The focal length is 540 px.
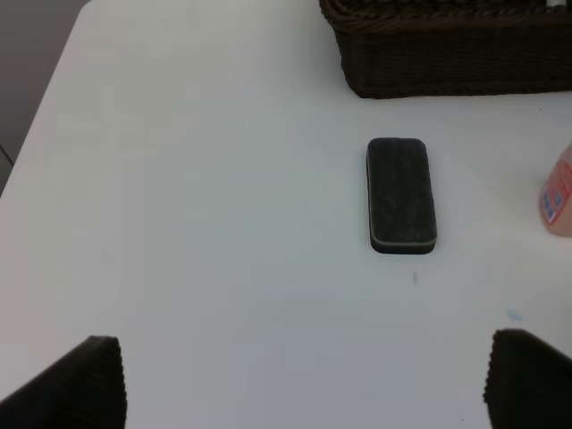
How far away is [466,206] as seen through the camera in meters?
0.449

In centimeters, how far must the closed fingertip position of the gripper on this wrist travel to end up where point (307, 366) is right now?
26.2

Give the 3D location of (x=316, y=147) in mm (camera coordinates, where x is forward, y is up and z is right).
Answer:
(490, 64, 24)

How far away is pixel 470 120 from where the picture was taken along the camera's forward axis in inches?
19.84

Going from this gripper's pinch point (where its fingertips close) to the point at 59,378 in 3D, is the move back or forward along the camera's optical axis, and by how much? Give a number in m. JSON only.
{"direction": "back", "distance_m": 0.026}

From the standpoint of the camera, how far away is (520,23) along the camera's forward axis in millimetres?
427

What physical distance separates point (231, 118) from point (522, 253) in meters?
0.280

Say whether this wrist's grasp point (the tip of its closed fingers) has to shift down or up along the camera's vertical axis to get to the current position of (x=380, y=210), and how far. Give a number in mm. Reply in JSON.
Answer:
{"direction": "up", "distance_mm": 36}

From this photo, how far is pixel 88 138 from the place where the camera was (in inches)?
19.81

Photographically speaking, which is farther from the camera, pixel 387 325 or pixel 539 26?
pixel 539 26

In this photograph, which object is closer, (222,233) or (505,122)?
(222,233)

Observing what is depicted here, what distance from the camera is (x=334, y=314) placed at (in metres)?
0.397

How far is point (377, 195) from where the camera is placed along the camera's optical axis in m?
0.439

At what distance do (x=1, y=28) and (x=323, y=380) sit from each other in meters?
0.598

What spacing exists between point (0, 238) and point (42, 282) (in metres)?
0.061

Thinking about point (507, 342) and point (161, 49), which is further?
point (161, 49)

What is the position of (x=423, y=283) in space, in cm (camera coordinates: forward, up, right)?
(40.9, -4.9, 10.0)

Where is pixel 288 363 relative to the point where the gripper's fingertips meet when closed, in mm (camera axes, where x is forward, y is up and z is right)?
(254, -71, -5)

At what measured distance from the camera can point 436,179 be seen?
466mm

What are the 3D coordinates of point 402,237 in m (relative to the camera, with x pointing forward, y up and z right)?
(0.414, -0.014, 0.085)

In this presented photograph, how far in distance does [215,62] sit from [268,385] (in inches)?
13.34

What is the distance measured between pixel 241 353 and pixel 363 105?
0.873 ft

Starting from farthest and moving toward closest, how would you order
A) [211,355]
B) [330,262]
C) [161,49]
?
[161,49] > [330,262] > [211,355]

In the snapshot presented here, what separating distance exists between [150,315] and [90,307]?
0.151 feet

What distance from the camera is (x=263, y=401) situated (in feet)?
1.192

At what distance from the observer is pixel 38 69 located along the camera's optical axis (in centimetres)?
72.0

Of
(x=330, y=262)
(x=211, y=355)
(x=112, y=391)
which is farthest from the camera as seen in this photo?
(x=330, y=262)
